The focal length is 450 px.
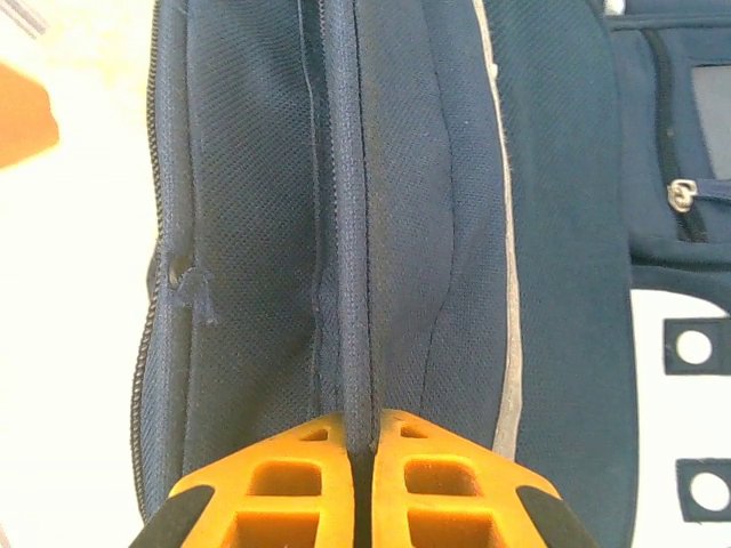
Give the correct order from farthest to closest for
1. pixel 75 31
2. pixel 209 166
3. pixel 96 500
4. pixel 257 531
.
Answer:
pixel 75 31 → pixel 96 500 → pixel 209 166 → pixel 257 531

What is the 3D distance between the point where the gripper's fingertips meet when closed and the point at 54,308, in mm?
398

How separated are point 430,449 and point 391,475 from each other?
0.010 metres

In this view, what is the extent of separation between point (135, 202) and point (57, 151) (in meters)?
0.119

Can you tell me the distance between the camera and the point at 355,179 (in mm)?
74

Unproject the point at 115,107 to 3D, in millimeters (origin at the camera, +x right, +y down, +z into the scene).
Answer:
(-247, -162, 434)

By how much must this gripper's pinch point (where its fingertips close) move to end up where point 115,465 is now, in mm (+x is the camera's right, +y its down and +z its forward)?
(-188, 107, 235)

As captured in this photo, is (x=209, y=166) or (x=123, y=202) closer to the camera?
(x=209, y=166)

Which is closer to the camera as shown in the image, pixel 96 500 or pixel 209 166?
pixel 209 166

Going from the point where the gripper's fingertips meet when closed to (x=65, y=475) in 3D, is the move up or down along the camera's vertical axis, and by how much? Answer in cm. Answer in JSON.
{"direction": "down", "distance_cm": 11.8}

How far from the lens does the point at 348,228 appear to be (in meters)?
0.074

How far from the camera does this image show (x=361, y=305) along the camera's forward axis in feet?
0.239

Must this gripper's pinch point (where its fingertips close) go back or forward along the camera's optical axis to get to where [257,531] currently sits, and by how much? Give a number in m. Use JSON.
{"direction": "back", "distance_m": 0.034}

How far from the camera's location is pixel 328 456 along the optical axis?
0.236ft

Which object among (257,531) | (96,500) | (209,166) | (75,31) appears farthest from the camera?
(75,31)

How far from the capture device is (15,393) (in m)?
0.365

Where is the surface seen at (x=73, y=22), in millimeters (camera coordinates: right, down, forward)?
(-321, -274, 483)

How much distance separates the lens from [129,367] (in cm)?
35.1

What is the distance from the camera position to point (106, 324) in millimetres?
368

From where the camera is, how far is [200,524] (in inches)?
2.17

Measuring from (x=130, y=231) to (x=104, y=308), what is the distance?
0.071 m

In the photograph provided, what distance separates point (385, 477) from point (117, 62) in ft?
1.732

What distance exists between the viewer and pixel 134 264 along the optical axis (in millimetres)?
381

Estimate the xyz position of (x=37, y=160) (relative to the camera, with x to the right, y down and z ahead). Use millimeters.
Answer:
(-330, -112, 441)

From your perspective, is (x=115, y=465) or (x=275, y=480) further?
(x=115, y=465)

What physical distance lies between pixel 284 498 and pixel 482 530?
0.089ft

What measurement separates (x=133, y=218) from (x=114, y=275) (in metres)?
0.054
